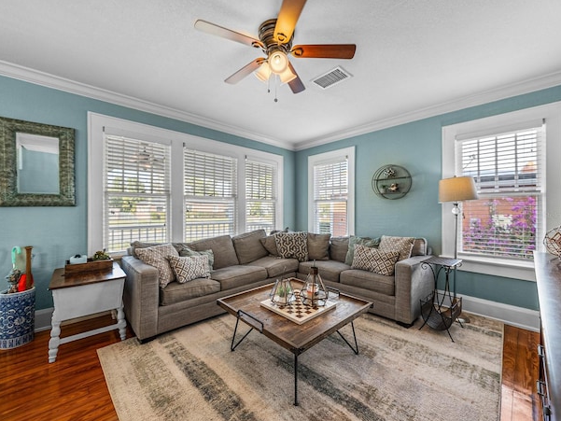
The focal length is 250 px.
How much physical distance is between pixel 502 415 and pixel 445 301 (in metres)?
1.88

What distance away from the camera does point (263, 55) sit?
2301mm

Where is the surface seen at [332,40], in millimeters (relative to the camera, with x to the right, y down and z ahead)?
(434, -1407, 2066)

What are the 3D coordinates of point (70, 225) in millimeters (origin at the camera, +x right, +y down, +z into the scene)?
(-2371, 171, 2766)

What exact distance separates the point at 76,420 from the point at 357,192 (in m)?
4.12

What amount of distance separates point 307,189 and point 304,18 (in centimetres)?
341

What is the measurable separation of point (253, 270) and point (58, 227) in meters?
2.25

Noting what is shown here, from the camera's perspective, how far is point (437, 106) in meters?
3.32

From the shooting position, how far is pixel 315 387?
1751 millimetres

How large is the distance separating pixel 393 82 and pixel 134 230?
3606mm

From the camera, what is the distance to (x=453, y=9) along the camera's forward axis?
1748mm

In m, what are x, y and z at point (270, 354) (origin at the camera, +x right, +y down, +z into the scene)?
(-0.09, 1.27, 2.14)

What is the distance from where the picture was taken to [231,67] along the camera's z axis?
2464 mm

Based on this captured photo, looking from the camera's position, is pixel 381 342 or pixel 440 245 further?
pixel 440 245

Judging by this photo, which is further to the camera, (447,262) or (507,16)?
(447,262)

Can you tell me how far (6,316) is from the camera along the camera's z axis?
223cm

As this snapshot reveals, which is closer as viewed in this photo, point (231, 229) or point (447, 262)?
point (447, 262)

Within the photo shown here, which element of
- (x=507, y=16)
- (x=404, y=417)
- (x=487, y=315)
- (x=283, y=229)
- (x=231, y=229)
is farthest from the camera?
(x=283, y=229)

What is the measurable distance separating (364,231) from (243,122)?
2688mm

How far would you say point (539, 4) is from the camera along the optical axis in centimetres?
170

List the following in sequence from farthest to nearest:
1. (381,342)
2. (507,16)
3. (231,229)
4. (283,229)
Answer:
1. (283,229)
2. (231,229)
3. (381,342)
4. (507,16)

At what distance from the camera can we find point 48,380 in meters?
1.85

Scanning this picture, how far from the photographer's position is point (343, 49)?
1.73 metres
